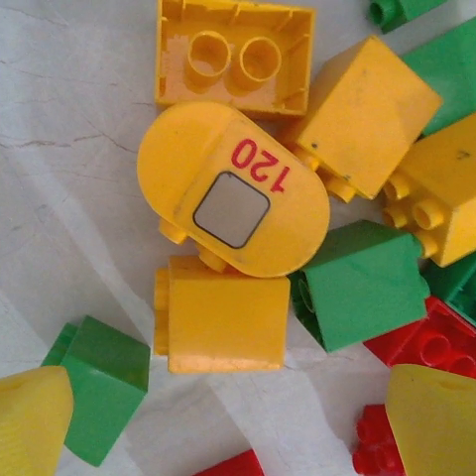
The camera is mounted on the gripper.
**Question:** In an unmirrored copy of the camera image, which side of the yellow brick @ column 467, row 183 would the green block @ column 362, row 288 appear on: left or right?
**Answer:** left

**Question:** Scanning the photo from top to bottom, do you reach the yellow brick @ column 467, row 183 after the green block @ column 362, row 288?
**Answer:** no

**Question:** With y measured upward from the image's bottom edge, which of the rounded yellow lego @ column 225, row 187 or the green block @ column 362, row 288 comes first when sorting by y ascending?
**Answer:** the green block

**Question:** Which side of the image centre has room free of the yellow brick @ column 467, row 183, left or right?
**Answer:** left

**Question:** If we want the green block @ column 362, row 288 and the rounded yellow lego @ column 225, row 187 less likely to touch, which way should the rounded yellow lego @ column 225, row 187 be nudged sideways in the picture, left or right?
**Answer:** left

